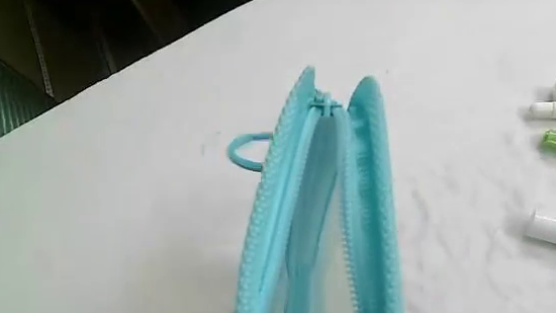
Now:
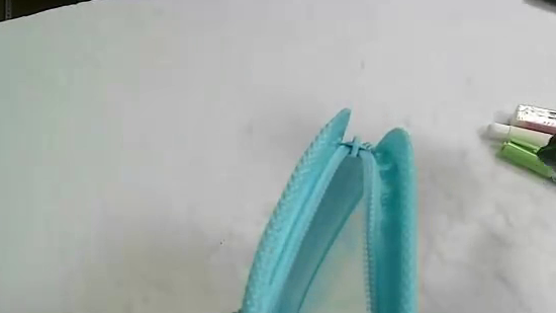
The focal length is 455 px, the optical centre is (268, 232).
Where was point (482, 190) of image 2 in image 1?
[535, 175]
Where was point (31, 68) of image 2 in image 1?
[81, 143]
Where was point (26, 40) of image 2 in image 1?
[71, 117]
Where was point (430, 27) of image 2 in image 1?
[448, 16]
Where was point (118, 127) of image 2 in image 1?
[168, 182]
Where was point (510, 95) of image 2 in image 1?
[546, 69]
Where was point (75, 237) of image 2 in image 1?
[151, 293]
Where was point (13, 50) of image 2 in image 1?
[62, 129]
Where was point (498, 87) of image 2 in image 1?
[532, 63]
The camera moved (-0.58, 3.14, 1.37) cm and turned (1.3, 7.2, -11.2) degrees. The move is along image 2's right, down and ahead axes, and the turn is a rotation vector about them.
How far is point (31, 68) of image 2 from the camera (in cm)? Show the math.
Match in image 1: (81, 143)
Lens distortion: small
Without the rotation = (81, 143) rotated by (-1.3, -7.2, 11.2) degrees = (33, 106)
Disparity in y = 106 - 68 = 38 px
Pixels from centre = 106 - 232 = -126 px
Depth = (focal length · move down - pixels from centre · move ahead) / disparity = (455 · 3.14 - (-126) · 1.37) / 38 = (1428.7 - (-172.62)) / 38 = 1601.32 / 38 = 42.1 cm
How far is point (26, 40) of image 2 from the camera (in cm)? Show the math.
Match in image 1: (71, 117)
Lens distortion: small
Without the rotation = (71, 117) rotated by (-1.3, -7.2, 11.2) degrees = (28, 77)
Disparity in y = 77 - 40 = 37 px
Pixels from centre = 77 - 232 = -155 px
Depth = (focal length · move down - pixels from centre · move ahead) / disparity = (455 · 3.14 - (-155) · 1.37) / 37 = (1428.7 - (-212.35)) / 37 = 1641.05 / 37 = 44.4 cm
